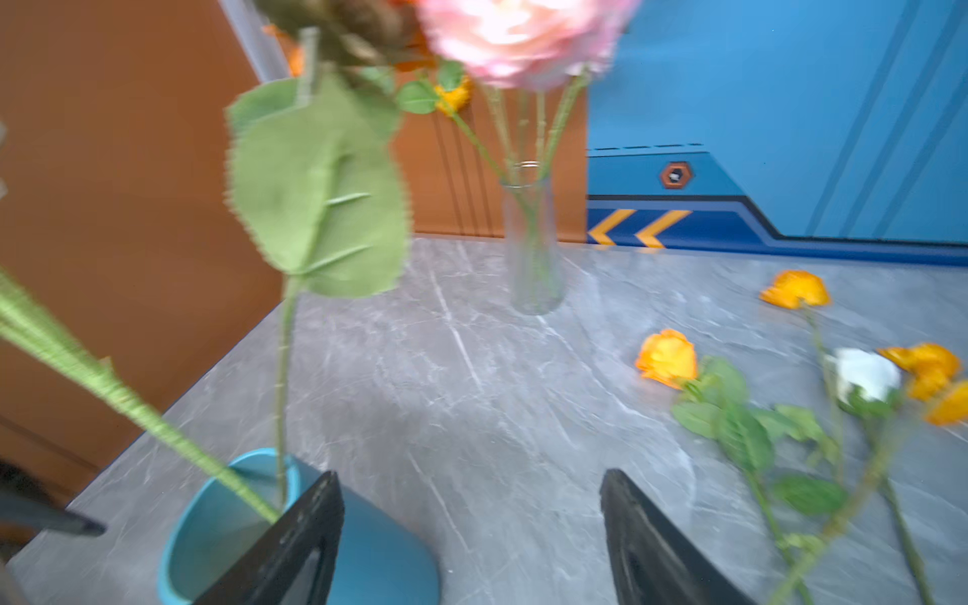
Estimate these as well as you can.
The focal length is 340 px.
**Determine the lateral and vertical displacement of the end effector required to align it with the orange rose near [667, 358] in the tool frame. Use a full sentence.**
The alignment correction needed for the orange rose near [667, 358] in the tool frame is 22.4 centimetres right and 14.7 centimetres down.

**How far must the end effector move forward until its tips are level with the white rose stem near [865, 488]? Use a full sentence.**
Measured along the approach axis, the fingertips are short of the white rose stem near [865, 488] by 12.7 centimetres.

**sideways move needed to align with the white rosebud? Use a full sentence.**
To line the gripper up with the white rosebud, it needs to move 38.5 centimetres right.

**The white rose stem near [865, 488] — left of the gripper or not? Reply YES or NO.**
NO.

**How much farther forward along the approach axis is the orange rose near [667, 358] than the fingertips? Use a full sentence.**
The forward distance from the fingertips along the gripper's pointing direction to the orange rose near [667, 358] is 24.7 centimetres.

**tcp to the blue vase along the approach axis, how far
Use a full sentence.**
Along the gripper's pointing direction, the blue vase lies ahead of the fingertips by 6.8 centimetres.

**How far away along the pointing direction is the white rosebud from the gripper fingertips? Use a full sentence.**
Along where the gripper points, the separation between its tips and the white rosebud is 19.7 centimetres.

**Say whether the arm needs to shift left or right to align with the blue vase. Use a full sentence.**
For alignment with the blue vase, the direction of travel is left.

